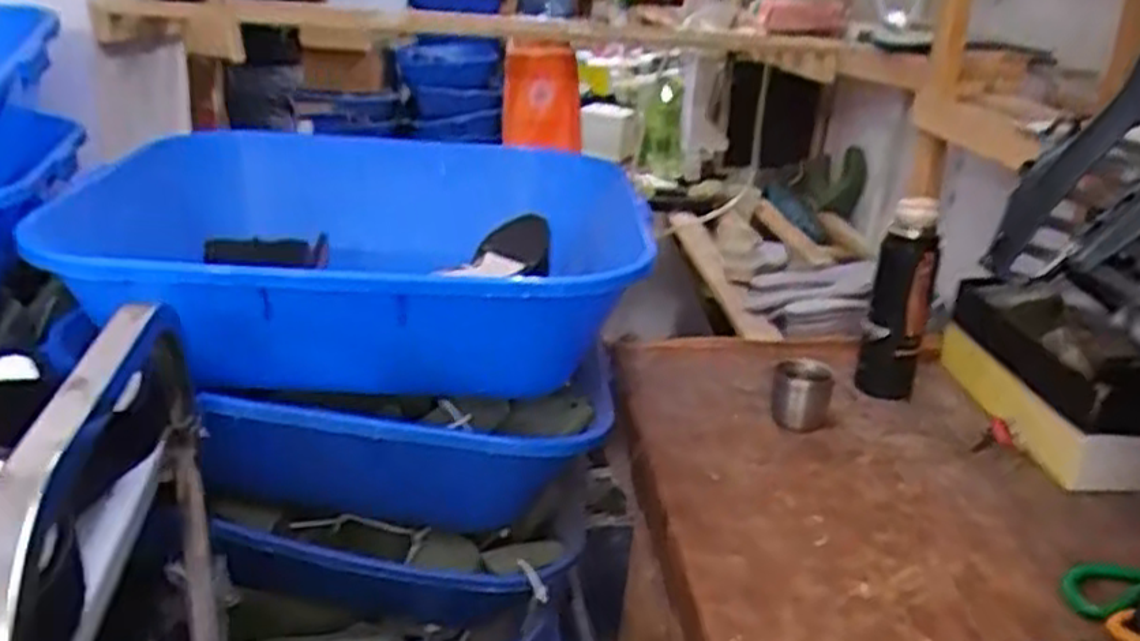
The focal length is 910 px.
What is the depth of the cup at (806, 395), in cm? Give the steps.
Edge pixels: (801, 357), (801, 433)
True size ~ 8.3 cm
Size in pixels = 433 - 357 = 76 px
Depth = focal length * true size / size in pixels = 910 * 8.3 / 76 = 99.4 cm
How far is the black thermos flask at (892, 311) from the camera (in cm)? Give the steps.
Edge pixels: (923, 196), (880, 399)
True size ~ 23.0 cm
Size in pixels = sqrt((923 - 880)**2 + (399 - 196)**2) = 208 px
Depth = focal length * true size / size in pixels = 910 * 23.0 / 208 = 100.6 cm
